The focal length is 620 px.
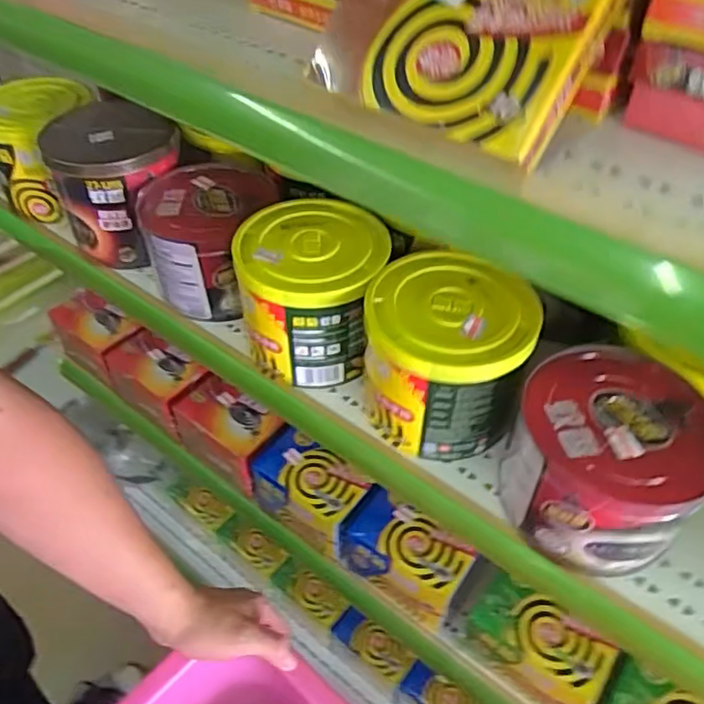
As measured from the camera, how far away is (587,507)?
0.401 meters

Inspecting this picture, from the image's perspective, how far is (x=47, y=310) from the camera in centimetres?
94.7

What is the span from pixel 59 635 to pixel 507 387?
2.607 feet

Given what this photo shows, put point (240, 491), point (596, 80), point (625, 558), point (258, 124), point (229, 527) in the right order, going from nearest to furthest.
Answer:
1. point (596, 80)
2. point (258, 124)
3. point (625, 558)
4. point (240, 491)
5. point (229, 527)

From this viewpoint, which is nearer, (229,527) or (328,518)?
(328,518)

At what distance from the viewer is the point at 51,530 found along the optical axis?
1.429 feet

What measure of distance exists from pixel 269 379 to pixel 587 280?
1.153 feet

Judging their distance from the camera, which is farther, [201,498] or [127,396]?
[201,498]

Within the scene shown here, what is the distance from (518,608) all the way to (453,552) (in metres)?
0.086

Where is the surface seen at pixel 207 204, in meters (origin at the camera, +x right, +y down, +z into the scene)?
(-0.141, -0.144, 0.607)

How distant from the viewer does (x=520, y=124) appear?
0.282m

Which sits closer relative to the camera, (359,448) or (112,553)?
(112,553)

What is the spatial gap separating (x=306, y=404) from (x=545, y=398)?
0.213 m

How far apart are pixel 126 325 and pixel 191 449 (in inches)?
8.51

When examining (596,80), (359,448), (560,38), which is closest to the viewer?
(560,38)

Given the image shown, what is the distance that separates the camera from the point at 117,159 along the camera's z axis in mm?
592

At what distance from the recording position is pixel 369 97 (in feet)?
1.061

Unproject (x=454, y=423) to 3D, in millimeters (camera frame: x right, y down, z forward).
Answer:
(80, 56, 484)

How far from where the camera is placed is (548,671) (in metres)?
0.615

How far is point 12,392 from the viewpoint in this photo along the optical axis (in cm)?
41.4

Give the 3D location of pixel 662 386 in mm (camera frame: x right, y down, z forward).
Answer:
(222, 25, 446)

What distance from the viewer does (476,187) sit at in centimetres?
29.9

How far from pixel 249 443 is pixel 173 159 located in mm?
351
